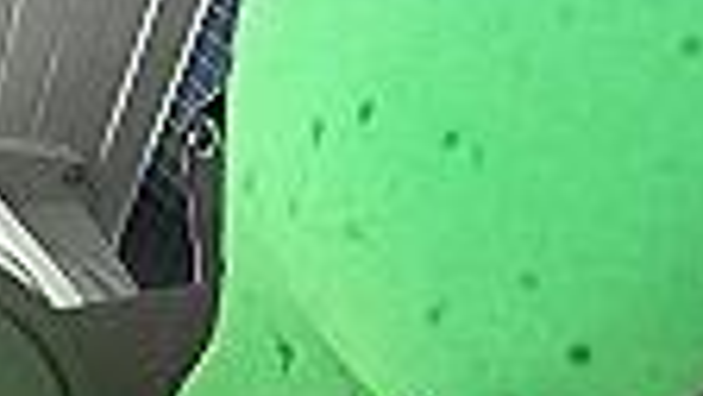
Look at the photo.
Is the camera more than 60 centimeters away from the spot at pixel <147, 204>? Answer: yes
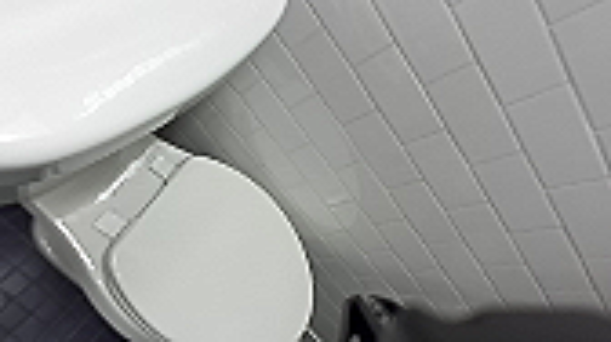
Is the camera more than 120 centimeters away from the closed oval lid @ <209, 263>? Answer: no
